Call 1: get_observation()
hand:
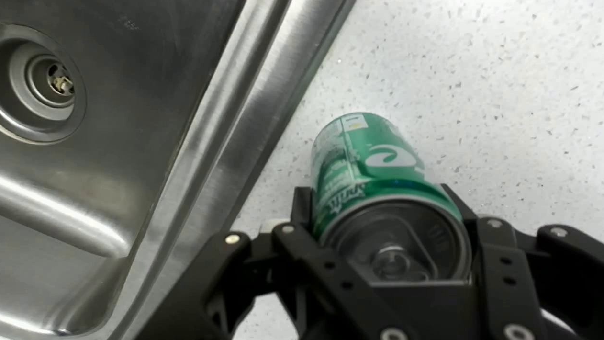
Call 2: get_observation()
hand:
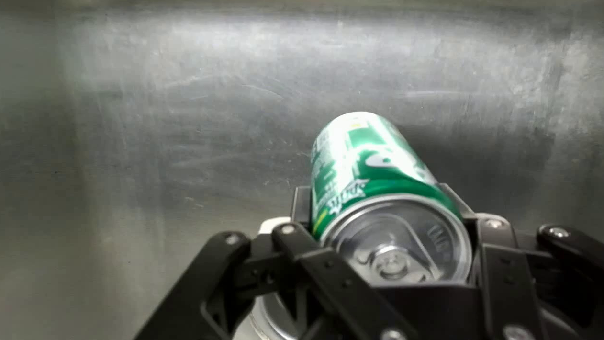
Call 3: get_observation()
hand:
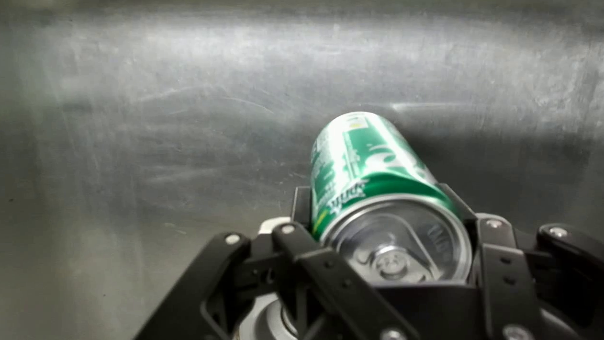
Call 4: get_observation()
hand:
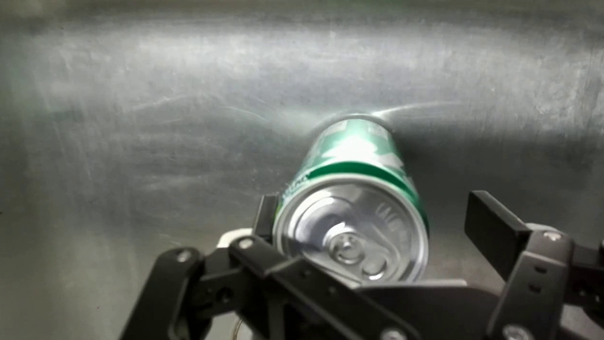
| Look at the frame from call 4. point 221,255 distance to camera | 4.6 inches |
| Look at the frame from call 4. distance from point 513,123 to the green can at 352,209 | 5.0 inches |
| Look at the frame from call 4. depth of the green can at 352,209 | 4.8 inches |
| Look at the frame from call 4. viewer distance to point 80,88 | 8.7 inches |
